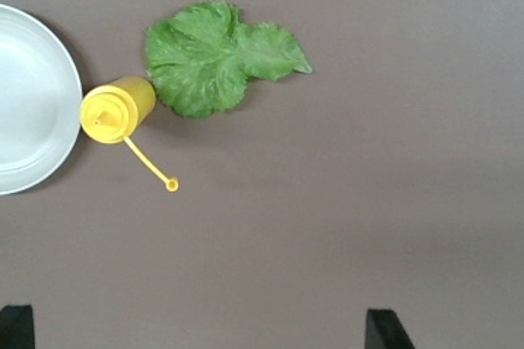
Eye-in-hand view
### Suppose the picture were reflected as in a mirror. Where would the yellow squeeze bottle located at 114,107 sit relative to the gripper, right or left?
right

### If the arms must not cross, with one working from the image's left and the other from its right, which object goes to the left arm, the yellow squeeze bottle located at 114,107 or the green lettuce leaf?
the yellow squeeze bottle

